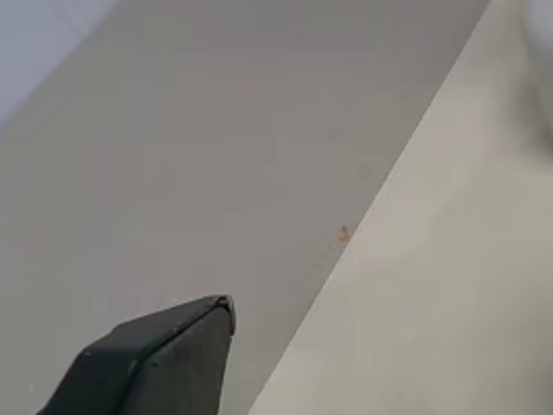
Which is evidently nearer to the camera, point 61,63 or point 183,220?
point 183,220

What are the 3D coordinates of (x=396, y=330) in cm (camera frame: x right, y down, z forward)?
(5.2, 5.4, 35.2)

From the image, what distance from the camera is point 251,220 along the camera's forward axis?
1.510 feet

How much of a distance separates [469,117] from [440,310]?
0.127m

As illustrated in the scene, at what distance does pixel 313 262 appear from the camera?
1.350 feet

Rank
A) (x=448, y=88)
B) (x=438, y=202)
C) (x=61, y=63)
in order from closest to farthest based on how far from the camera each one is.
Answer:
(x=438, y=202)
(x=448, y=88)
(x=61, y=63)

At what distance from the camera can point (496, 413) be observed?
29.7 centimetres

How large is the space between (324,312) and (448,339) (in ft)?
0.229

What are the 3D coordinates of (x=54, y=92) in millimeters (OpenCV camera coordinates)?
(-180, -94, 723)

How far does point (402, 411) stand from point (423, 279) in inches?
2.73

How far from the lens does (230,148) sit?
1.716ft

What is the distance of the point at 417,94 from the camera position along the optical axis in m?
0.466

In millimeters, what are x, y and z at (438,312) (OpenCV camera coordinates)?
(70, 45, 347)

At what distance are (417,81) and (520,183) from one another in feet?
0.396

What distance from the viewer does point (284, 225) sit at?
44.3 centimetres

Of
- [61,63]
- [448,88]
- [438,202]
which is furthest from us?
[61,63]

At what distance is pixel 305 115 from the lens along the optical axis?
507 mm

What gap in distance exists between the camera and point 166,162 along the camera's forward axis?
549 millimetres

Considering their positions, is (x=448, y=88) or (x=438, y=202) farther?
(x=448, y=88)

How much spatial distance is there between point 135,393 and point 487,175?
0.337 meters

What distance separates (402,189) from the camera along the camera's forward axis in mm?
416

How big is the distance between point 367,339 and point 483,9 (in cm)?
24.0
